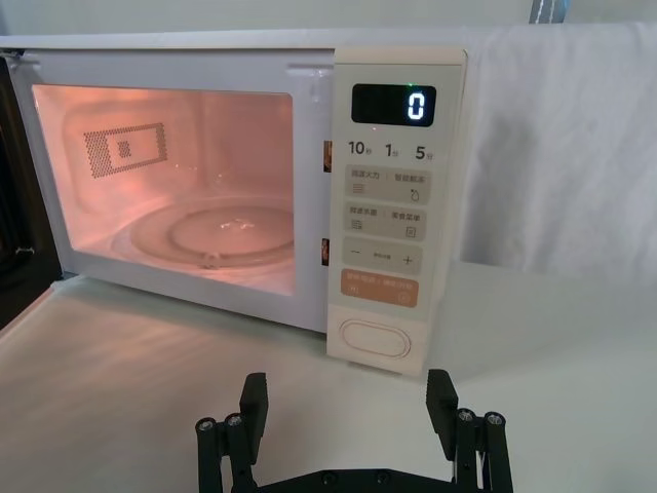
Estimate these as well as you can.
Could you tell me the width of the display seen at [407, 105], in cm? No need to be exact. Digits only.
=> 2
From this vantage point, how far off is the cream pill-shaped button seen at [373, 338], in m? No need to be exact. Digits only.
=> 0.33
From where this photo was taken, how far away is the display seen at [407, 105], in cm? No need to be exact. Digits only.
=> 25
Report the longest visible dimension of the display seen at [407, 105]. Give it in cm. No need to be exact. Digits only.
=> 5
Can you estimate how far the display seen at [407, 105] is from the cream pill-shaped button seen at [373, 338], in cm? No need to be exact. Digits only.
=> 18
